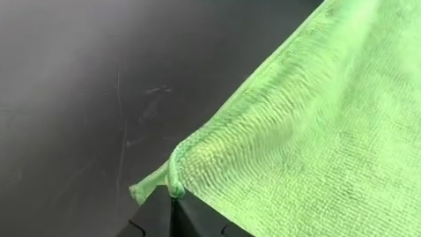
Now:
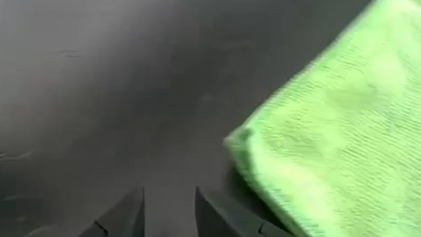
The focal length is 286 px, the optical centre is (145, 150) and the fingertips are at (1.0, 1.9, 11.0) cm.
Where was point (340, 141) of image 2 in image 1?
[247, 181]
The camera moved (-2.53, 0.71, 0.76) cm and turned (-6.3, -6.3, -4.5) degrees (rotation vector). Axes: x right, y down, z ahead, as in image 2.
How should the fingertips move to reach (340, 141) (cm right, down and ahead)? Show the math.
Match in image 1: (247, 181)
Lens distortion: small
With the camera's turn undone = (247, 181) rotated by (6.3, 6.3, 4.5) degrees = (281, 160)
Disparity in x = 281 - 340 = -59 px
Pixels from centre = 281 - 145 = 136 px
Depth = (focal length * move right - pixels from centre * move ahead) / disparity = (286 * (-2.53) - 136 * 0.76) / (-59) = (-723.58 - 103.36) / (-59) = -826.94 / (-59) = 14.0 cm
Right of the camera ~ 9.7 cm
Down from the camera ~ -0.5 cm
Offset = (right, down, depth) - fingertips = (9.7, -0.5, 14.0) - (1.0, 1.9, 11.0) = (8.7, -2.4, 3.0) cm
If I closed now, would that point be between the fingertips? no
